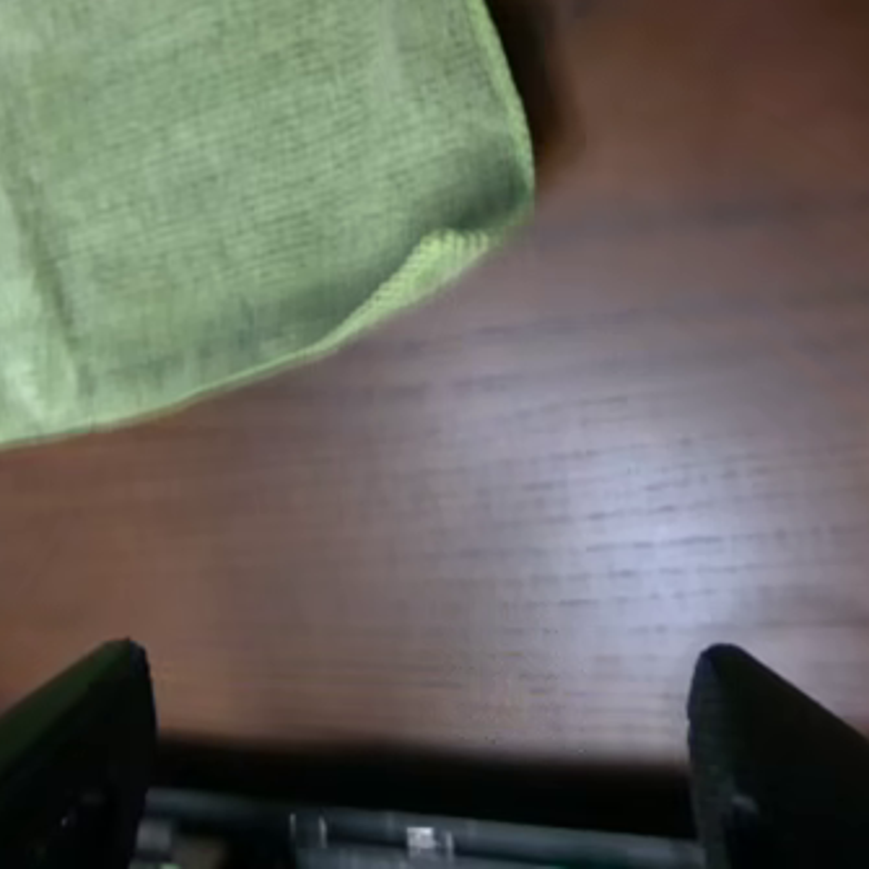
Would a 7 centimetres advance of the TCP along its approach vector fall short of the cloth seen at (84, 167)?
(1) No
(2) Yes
(2) Yes
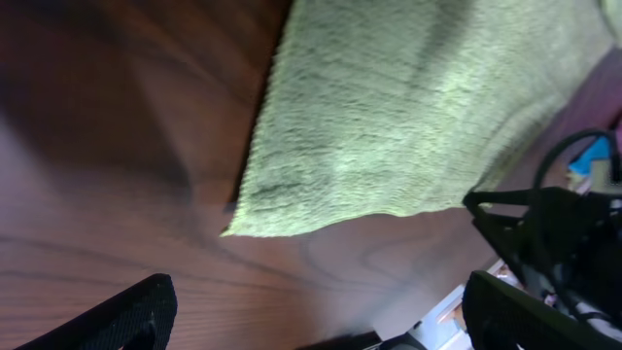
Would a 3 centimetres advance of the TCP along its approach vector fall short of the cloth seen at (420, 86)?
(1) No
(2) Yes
(2) Yes
